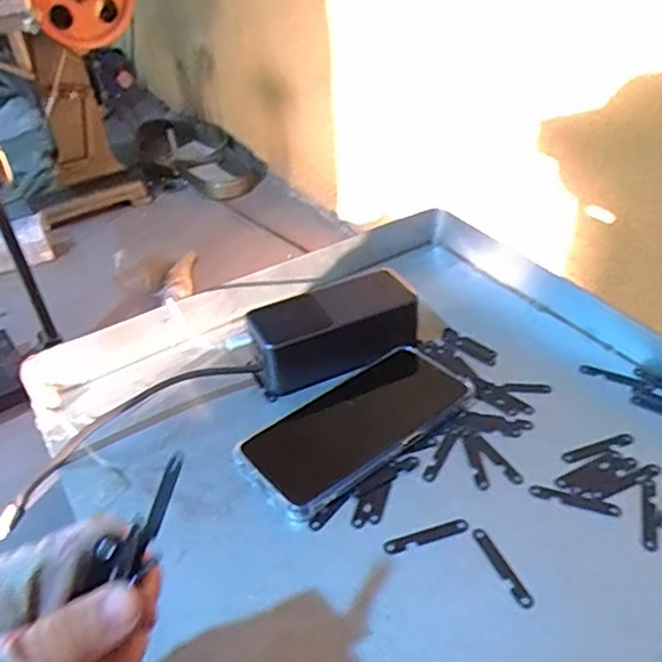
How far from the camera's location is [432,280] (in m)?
0.60

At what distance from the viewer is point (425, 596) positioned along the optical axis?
1.136 ft

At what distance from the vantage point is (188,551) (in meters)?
0.38

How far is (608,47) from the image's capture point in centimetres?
200.1

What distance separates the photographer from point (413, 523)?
1.255 feet

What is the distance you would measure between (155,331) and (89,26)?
1.87 metres

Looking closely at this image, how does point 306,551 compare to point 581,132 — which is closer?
point 306,551

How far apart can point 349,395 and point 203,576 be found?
0.641 ft

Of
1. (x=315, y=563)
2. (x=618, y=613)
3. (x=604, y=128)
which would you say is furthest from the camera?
(x=604, y=128)

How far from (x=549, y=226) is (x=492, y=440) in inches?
81.11

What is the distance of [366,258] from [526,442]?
0.25 m

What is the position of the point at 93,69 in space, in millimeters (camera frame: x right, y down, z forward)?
(-786, -865, 2118)

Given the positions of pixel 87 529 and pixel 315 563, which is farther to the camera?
pixel 315 563

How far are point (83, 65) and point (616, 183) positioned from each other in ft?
5.63

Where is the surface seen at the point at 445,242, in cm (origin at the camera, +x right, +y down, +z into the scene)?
(11.3, -8.7, 63.1)

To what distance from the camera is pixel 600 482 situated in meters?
0.40

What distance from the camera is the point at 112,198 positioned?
2377mm

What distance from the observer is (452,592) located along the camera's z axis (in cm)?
34.7

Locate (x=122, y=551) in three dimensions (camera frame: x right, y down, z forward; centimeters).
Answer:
(-7.9, 8.4, 24.3)

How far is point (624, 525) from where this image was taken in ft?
1.22

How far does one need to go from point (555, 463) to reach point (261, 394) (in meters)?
0.22

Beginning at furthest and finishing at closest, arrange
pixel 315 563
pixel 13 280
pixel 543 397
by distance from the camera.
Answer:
1. pixel 13 280
2. pixel 543 397
3. pixel 315 563

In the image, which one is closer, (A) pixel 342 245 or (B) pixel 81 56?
(A) pixel 342 245
